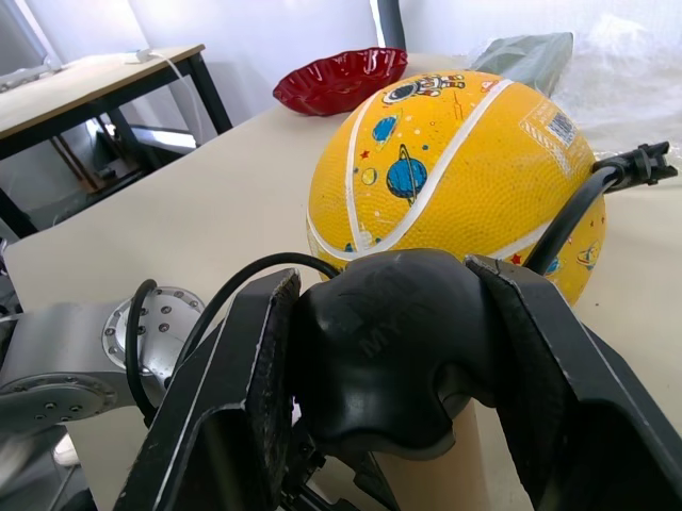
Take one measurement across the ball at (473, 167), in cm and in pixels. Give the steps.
Physical size ~ 15.3 cm
Edge pixels: (316, 169), (591, 166)
Size in pixels = sqrt((591 - 316)**2 + (169 - 166)**2) = 275 px
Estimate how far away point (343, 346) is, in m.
0.072
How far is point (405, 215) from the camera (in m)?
0.208
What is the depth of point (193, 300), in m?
0.258
